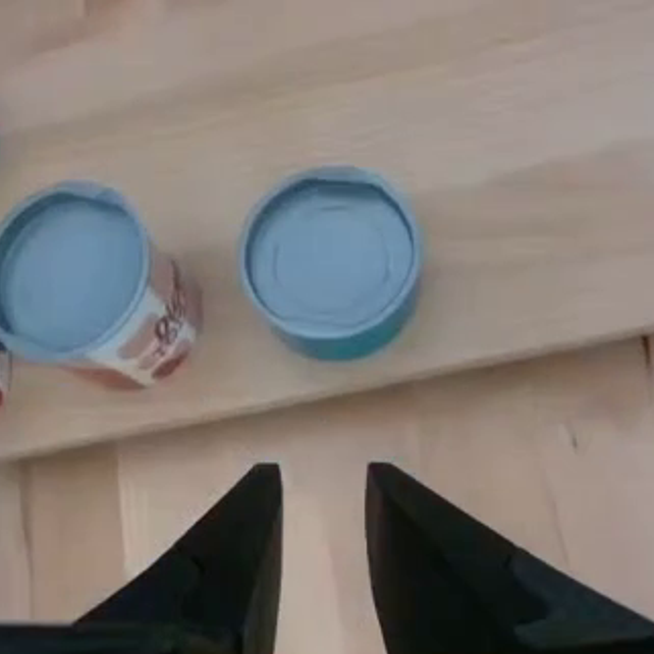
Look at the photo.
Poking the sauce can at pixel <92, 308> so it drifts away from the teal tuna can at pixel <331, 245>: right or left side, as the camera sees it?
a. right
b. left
a
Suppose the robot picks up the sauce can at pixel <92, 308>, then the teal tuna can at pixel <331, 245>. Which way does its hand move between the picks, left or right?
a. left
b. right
b
